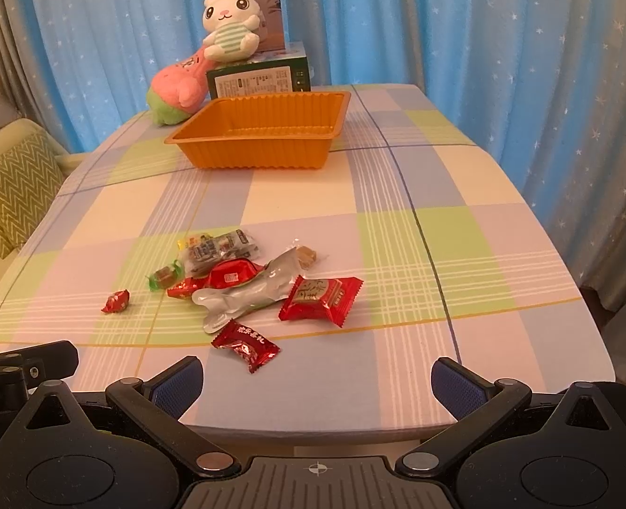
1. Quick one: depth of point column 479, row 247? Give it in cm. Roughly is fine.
37 centimeters
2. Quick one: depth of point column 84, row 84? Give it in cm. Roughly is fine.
110 centimeters
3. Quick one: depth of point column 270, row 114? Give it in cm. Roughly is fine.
63 centimeters
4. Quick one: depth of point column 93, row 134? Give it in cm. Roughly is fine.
128 centimeters
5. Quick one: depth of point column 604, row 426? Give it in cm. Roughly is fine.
5 centimeters
